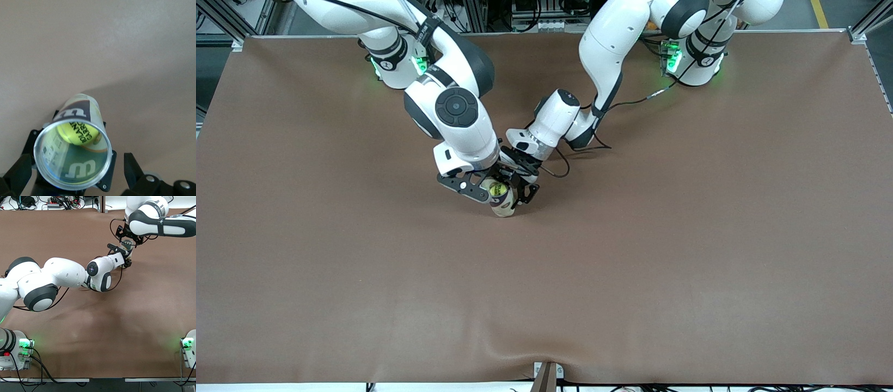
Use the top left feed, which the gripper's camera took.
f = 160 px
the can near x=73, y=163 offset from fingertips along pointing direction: 1.7 cm
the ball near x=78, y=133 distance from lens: 20.2 cm
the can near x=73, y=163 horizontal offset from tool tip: left 0.7 cm
